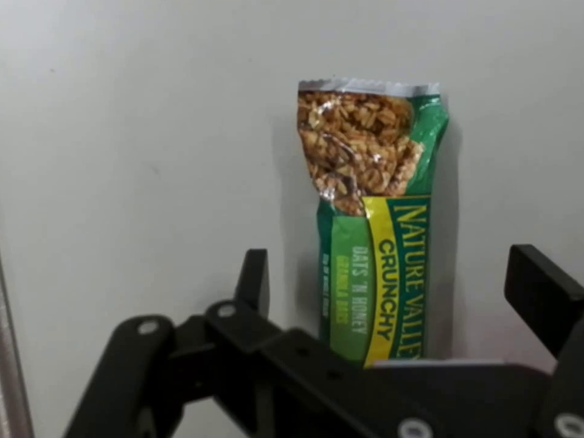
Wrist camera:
1. What's the depth to the surface at (488,143) (millimetres)?
approx. 171 millimetres
2. How far off is the surface at (480,134) from the surface at (101,208) (millimetres)?
approx. 153 millimetres
3. Say the depth of the surface at (28,87). [millimetres]
approx. 175 millimetres
4. How far does the camera sit from the surface at (101,208) (millimetres)?
approx. 182 millimetres
5. depth of the surface at (480,134)
[millimetres]
approx. 170 millimetres
